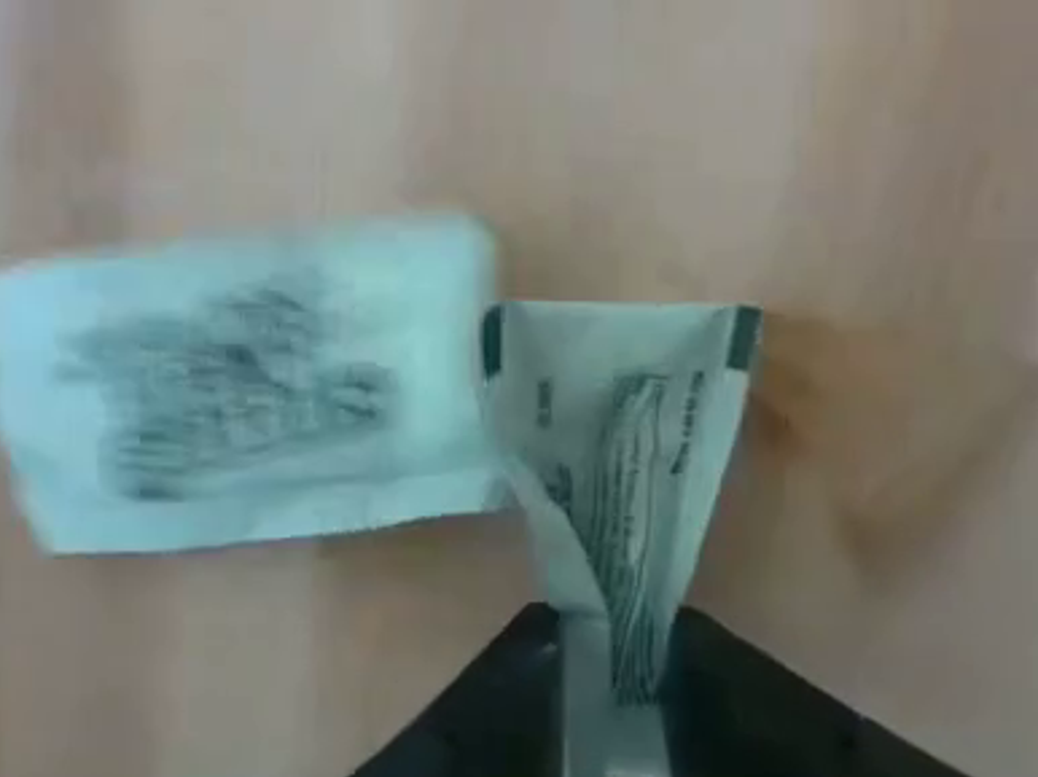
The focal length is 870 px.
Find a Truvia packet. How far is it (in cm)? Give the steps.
Pixel: (614, 375)
Edges: (614, 776), (621, 305)
Apparent span = sqrt((621 - 614)^2 + (776 - 305)^2) = 471 px
True span ≈ 5.6 cm
Depth = focal length * true span / apparent span = 870 * 5.6 / 471 = 10.3 cm
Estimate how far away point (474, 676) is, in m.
0.08
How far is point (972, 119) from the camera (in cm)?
9.7
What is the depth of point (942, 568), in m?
0.11
